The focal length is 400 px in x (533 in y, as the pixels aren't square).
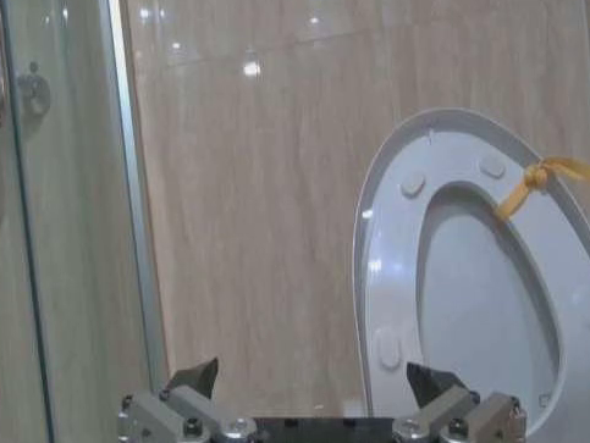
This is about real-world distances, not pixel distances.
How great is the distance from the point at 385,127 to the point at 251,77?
0.327m

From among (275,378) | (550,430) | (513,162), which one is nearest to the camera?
(550,430)

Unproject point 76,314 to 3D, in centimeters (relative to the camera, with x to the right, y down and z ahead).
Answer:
(-33.7, 10.7, 60.2)

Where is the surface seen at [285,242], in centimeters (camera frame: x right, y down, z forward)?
(-2.5, 3.7, 91.0)

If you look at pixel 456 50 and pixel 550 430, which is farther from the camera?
pixel 456 50

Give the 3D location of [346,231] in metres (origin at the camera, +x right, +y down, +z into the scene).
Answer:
(0.116, 0.018, 0.914)

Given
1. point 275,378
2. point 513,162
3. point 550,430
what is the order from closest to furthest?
point 550,430 < point 513,162 < point 275,378

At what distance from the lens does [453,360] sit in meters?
0.623

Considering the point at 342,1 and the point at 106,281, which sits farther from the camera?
the point at 342,1

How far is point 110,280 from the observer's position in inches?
29.47

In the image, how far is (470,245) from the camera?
65.9 cm

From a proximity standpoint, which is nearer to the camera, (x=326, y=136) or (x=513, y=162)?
(x=513, y=162)

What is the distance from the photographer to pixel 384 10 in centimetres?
94.7

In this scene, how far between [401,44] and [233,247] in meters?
0.532

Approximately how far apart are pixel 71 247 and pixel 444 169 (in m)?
0.604

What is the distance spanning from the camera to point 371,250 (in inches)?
24.69

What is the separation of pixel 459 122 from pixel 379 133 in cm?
26.1

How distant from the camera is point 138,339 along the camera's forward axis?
2.779 feet

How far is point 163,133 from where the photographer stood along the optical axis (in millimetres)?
930

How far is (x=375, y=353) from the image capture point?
22.56 inches

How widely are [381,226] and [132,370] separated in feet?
1.844

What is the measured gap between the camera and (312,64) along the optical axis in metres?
0.939

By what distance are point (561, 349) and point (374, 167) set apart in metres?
0.345
